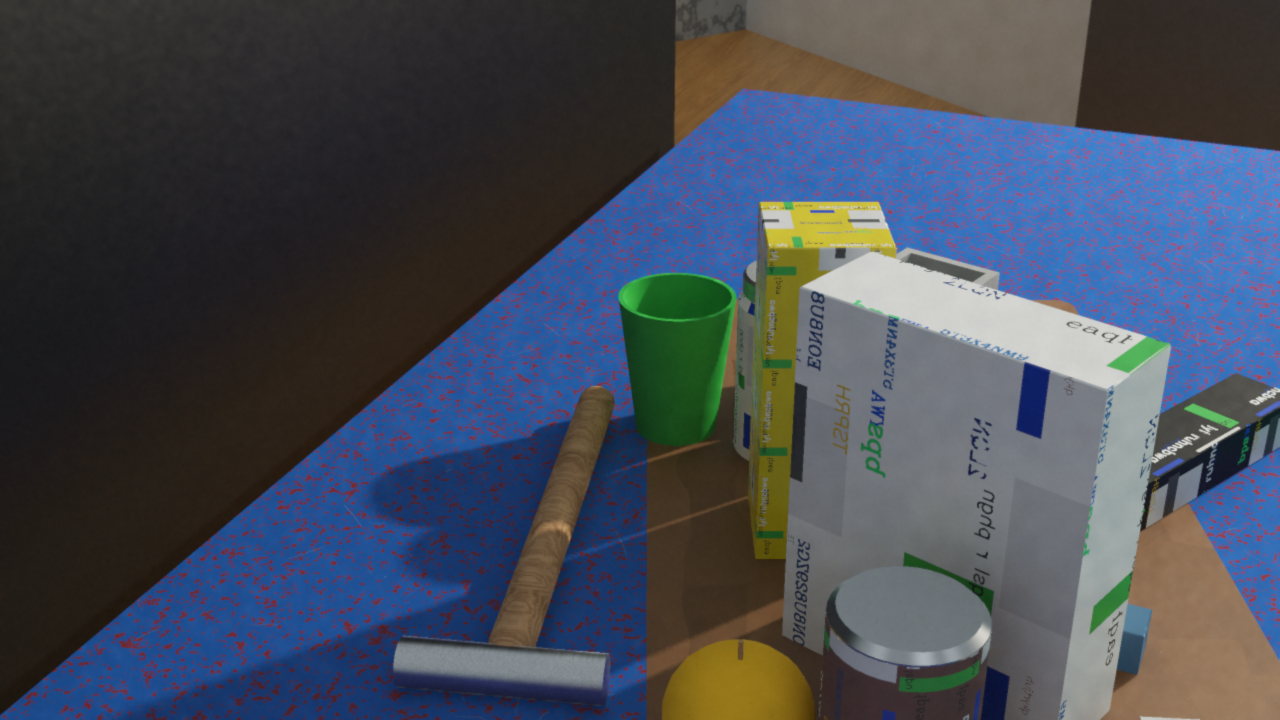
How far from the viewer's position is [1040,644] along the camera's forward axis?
0.749 metres

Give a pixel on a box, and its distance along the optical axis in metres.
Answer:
(1210, 442), 0.993 metres

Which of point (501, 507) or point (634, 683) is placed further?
point (501, 507)

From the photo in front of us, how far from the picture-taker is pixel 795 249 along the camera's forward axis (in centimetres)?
84.8

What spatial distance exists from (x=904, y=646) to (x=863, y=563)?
12.9cm

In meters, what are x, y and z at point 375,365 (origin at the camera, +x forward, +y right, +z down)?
(1.293, -0.218, 0.005)

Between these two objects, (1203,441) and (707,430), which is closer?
(1203,441)

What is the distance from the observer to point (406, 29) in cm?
124.8

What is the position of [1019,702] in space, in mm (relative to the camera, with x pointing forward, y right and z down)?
(770, 186, 168)

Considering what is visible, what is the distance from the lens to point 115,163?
3.129 feet

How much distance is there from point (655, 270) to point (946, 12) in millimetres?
3200

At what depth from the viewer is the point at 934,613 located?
2.309 feet

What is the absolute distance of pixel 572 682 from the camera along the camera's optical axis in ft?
2.638

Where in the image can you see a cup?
(676, 353)

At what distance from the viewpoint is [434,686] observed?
817 mm

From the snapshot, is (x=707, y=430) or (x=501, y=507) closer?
(x=501, y=507)

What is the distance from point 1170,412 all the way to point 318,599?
556mm

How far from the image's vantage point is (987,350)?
28.08 inches

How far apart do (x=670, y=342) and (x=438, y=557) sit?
205 mm
